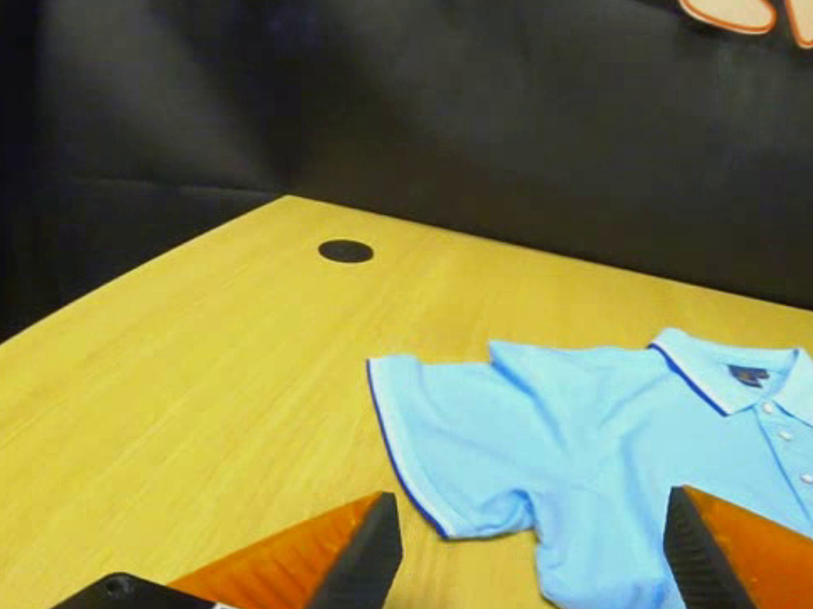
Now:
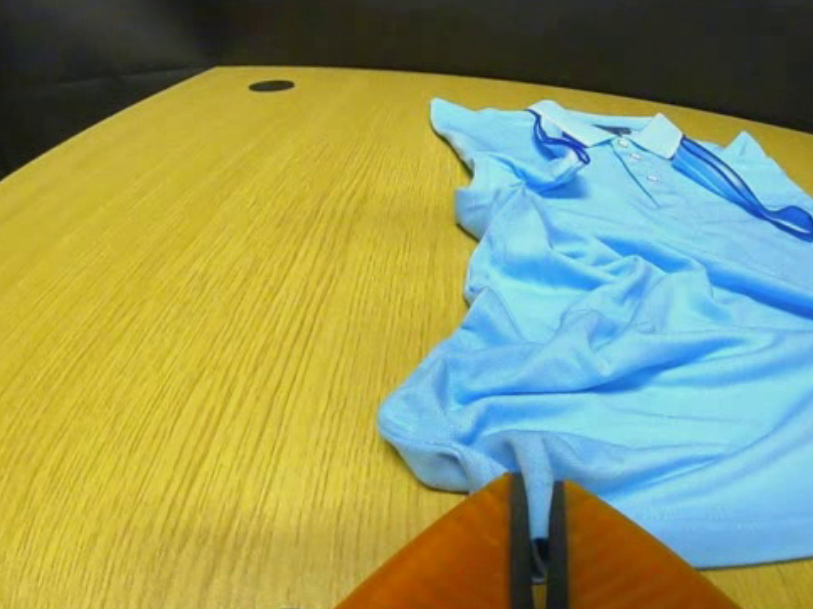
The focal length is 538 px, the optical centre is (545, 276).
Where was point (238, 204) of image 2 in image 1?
[270, 510]
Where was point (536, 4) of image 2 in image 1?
[665, 173]
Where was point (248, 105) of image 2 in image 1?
[322, 275]
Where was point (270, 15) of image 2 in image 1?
[350, 143]
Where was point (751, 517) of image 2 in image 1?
out of view
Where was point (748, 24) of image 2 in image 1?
out of view
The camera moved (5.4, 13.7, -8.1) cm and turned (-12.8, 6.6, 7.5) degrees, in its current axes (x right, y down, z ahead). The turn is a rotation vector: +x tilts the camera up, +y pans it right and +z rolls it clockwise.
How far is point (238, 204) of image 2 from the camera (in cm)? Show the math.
Match in image 1: (270, 510)
Lens distortion: too large to triangulate
Depth by eye: about 28.2 cm
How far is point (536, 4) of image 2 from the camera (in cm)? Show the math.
Match in image 1: (665, 173)
Lens distortion: too large to triangulate
Depth by eye: about 62.0 cm
